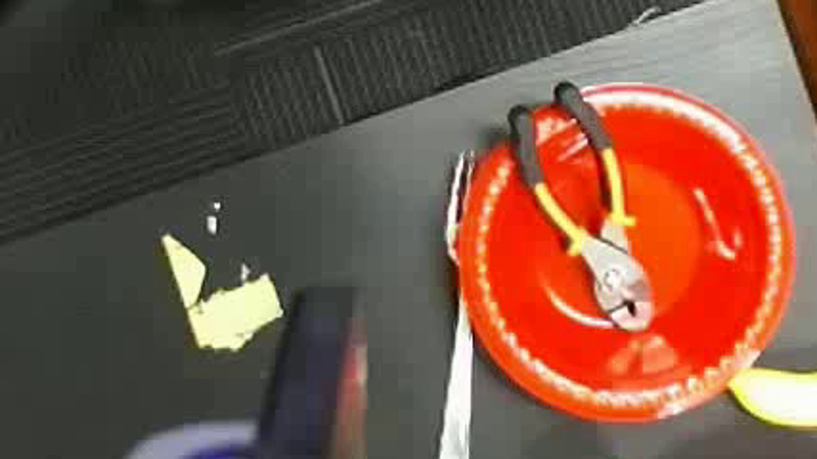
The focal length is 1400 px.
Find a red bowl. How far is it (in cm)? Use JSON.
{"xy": [710, 215], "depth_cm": 77.5}
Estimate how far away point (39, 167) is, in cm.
153.4
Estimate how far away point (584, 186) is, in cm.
78.0
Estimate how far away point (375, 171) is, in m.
0.78
